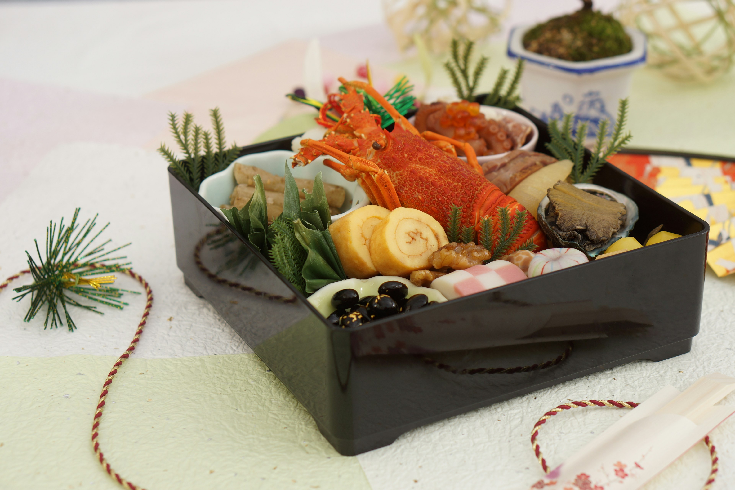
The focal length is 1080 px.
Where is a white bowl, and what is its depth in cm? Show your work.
Location: (277, 166)
Opposite edges: (206, 178), (358, 184)
Size in pixels = sqrt((358 - 206)^2 + (184 - 178)^2) = 152 px
True size ≈ 8.2 cm
Distance from the camera = focal length * true size / size in pixels = 1080 * 8.2 / 152 = 58.3 cm
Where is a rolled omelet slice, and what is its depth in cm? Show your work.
Location: (405, 242)
Opposite edges: (372, 261), (438, 222)
Size in pixels = sqrt((438 - 372)^2 + (261 - 222)^2) = 77 px
True size ≈ 3.6 cm
Distance from the camera = focal length * true size / size in pixels = 1080 * 3.6 / 77 = 50.5 cm
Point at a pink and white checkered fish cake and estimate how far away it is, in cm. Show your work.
Location: (478, 279)
Opposite edges: (431, 286), (522, 270)
Size in pixels = sqrt((522 - 431)^2 + (286 - 270)^2) = 92 px
True size ≈ 4.2 cm
Distance from the camera = focal length * true size / size in pixels = 1080 * 4.2 / 92 = 49.3 cm
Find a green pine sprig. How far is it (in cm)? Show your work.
Location: (71, 272)
Opposite edges: (28, 321), (106, 224)
Size in pixels = sqrt((106 - 28)^2 + (321 - 224)^2) = 124 px
True size ≈ 6.6 cm
Distance from the camera = focal length * true size / size in pixels = 1080 * 6.6 / 124 = 57.5 cm
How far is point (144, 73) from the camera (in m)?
0.967
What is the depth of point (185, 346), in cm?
54.9
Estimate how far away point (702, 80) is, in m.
0.885
